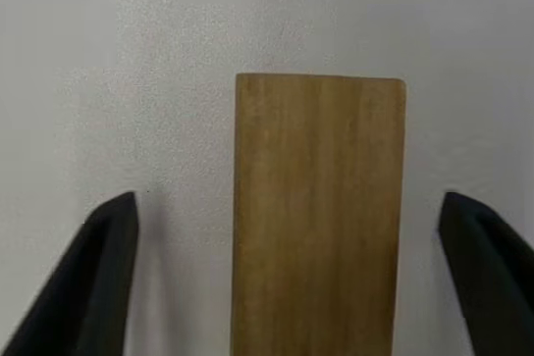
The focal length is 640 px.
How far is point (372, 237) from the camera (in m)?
0.11
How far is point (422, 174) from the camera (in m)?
0.13
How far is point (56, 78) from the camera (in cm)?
13.0
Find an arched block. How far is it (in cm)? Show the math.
Location: (314, 241)
Endpoints: (232, 240), (398, 246)
Apparent size = sqrt((398 - 232)^2 + (246 - 240)^2) = 166 px
True size ≈ 2.8 cm
Distance = focal length * true size / apparent size = 640 * 2.8 / 166 = 10.8 cm
